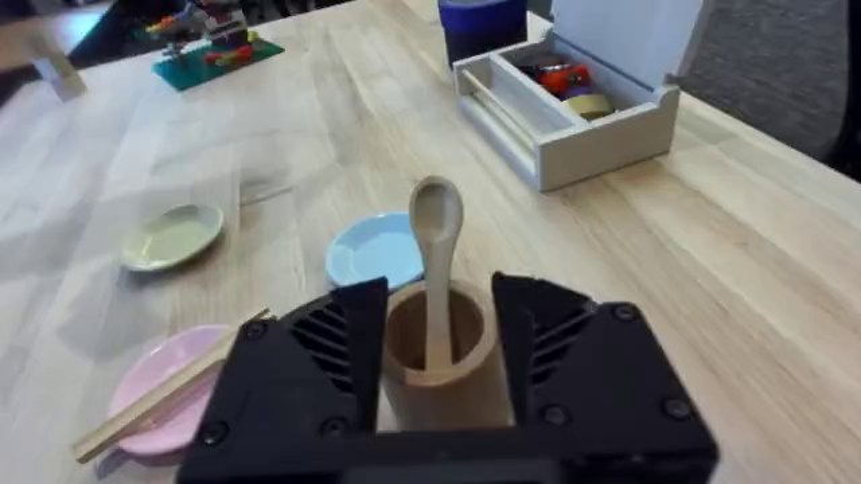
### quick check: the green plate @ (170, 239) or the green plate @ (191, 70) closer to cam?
the green plate @ (170, 239)

